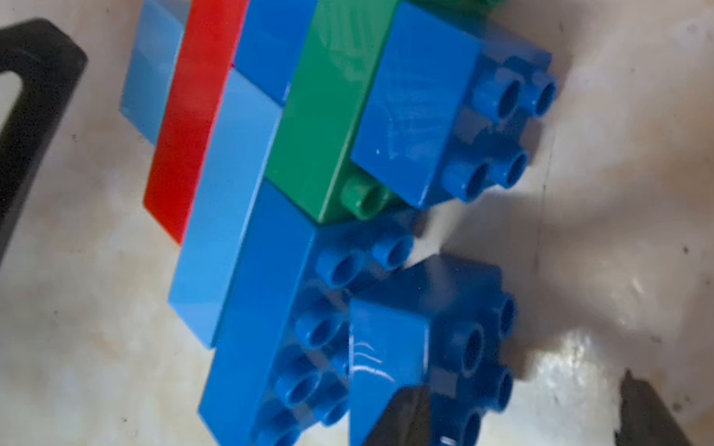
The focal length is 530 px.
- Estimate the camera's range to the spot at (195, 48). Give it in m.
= 0.141
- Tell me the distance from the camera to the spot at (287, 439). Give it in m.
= 0.150
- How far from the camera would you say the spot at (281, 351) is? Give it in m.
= 0.132
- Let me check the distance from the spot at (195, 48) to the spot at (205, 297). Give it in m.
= 0.056
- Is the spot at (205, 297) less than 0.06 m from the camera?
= No.
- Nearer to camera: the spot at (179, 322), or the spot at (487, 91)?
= spot at (487, 91)
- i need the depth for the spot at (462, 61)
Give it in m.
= 0.088
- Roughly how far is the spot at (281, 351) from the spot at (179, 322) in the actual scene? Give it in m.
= 0.102
